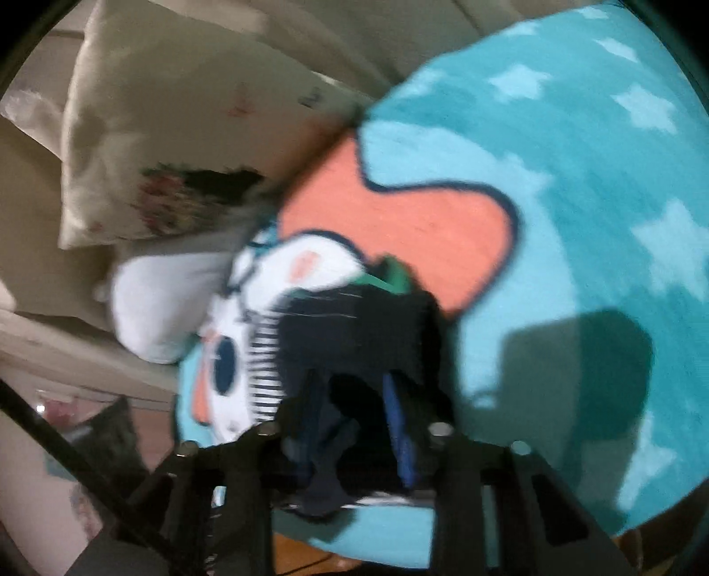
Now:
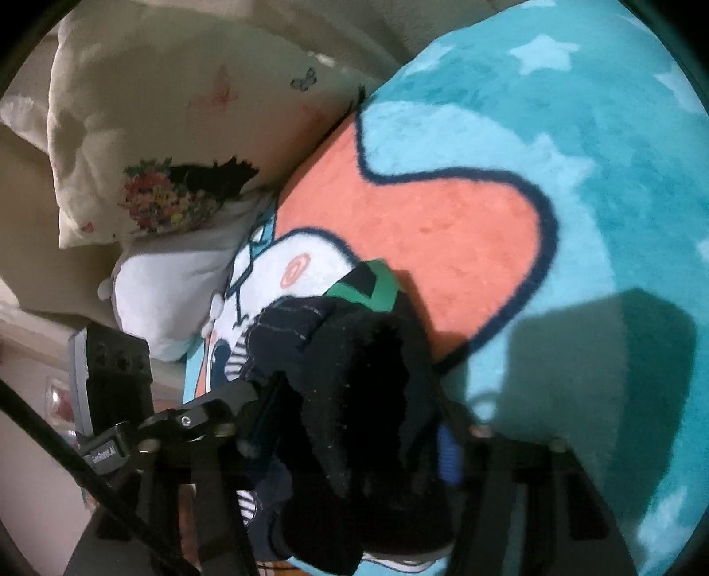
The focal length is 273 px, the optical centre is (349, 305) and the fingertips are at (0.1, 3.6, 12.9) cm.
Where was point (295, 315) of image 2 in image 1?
[335, 302]
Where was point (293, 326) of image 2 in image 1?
[337, 311]
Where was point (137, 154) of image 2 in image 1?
[155, 157]
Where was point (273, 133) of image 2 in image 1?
[279, 144]
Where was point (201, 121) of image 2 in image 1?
[220, 130]
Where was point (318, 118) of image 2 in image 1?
[320, 132]
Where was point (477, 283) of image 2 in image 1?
[462, 271]
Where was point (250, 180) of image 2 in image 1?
[252, 186]
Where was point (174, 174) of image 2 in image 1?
[190, 178]
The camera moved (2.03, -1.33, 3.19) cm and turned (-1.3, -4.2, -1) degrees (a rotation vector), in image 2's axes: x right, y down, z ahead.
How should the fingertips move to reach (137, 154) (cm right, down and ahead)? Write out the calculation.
In image 1: (155, 157)
Lens distortion: too large to triangulate
Depth by eye ~ 15.7 cm
Right of the camera ~ -18.6 cm
Down from the camera ~ -13.3 cm
Offset = (right, down, depth) - fingertips = (-18.6, -13.3, 15.7) - (0.1, 3.6, 12.9) = (-18.7, -16.9, 2.8) cm
Would closing now pinch that exact spot? no
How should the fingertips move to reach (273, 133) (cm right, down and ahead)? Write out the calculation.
In image 1: (279, 144)
Lens distortion: too large to triangulate
Depth by eye ~ 21.1 cm
Right of the camera ~ -7.1 cm
Down from the camera ~ -16.1 cm
Offset = (right, down, depth) - fingertips = (-7.1, -16.1, 21.1) - (0.1, 3.6, 12.9) = (-7.2, -19.7, 8.2) cm
Would closing now pinch that exact spot? no
